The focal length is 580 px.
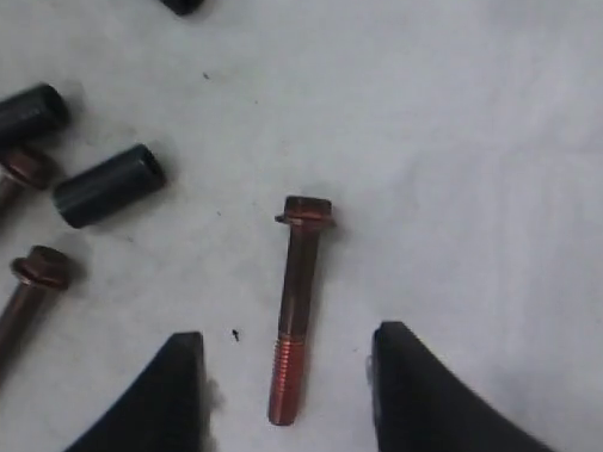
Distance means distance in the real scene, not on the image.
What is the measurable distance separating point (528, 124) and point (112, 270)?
0.470 feet

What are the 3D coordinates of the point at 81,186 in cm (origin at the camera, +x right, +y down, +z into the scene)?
(-6.9, -1.2, 18.3)

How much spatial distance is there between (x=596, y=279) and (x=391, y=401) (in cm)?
10.9

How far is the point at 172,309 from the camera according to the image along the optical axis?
7.67 inches

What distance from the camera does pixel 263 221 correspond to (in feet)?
0.634

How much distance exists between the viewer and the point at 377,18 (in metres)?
0.193

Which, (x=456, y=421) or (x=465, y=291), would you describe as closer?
(x=456, y=421)

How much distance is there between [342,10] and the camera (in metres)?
0.194

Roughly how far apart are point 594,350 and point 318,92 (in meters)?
0.117

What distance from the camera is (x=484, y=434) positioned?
8.1cm

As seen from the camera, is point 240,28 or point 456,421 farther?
point 240,28

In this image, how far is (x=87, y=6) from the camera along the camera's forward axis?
20.1 cm

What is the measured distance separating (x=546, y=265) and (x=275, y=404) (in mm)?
95

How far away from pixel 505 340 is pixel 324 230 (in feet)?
0.214

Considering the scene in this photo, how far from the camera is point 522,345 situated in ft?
0.611

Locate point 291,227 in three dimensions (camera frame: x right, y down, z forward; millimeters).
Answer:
(-3, 0, 187)

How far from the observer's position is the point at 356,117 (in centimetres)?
19.2

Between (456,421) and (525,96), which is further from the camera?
(525,96)

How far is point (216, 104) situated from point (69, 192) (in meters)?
0.055

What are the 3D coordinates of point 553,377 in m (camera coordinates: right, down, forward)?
(0.077, 0.046, 0.186)

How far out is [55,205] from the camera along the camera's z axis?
0.601 ft
